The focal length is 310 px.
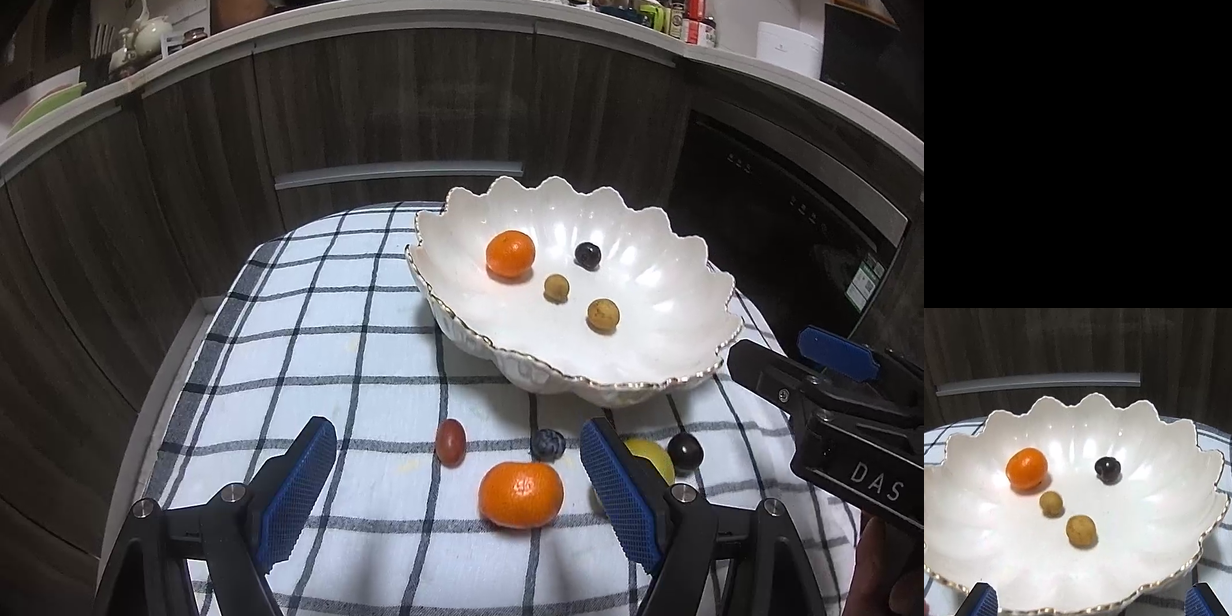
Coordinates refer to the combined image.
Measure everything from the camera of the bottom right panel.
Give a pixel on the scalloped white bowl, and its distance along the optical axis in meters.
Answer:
(945, 557), 0.226 meters

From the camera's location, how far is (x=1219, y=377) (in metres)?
0.72

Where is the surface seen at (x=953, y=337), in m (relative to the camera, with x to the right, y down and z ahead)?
(-0.331, -0.338, 0.745)

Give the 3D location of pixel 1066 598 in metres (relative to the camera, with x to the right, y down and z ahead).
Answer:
(-0.009, 0.102, 0.220)

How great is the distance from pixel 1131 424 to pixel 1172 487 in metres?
0.10

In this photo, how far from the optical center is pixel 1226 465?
1.123 feet

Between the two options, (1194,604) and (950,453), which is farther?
(950,453)

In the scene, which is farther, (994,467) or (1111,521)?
(994,467)

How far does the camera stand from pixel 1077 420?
14.81 inches

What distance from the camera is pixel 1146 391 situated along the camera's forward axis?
0.78 meters

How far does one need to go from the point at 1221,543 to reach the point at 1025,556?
0.18 meters

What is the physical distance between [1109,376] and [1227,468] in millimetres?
494

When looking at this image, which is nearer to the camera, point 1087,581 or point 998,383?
point 1087,581

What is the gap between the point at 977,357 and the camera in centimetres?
77.7

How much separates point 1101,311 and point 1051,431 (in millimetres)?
442

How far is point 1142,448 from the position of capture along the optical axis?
0.34 metres

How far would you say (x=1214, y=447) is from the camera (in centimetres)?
37.4

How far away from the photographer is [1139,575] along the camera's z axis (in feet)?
0.74
